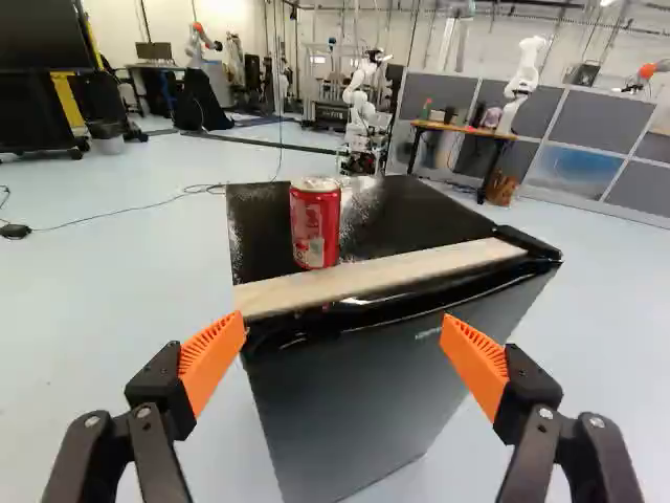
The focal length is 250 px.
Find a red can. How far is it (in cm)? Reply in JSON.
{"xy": [315, 224], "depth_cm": 27.5}
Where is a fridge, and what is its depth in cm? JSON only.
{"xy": [356, 389], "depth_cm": 35.0}
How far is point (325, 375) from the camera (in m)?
0.298
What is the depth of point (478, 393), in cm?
13.5
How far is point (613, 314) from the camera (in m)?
1.519
